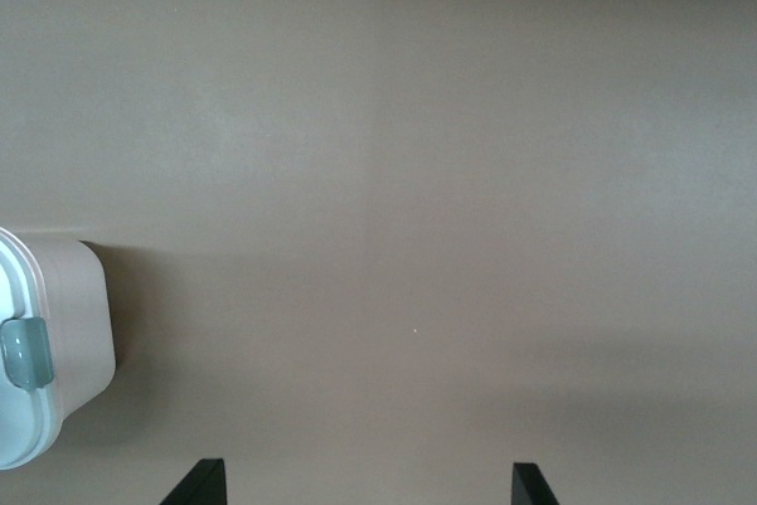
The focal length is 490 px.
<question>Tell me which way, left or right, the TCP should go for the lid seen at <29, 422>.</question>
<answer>left</answer>
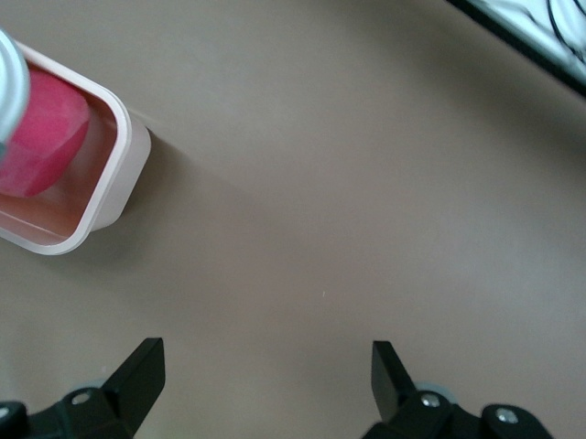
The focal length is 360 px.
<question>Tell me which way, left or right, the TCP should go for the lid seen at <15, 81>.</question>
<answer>left</answer>
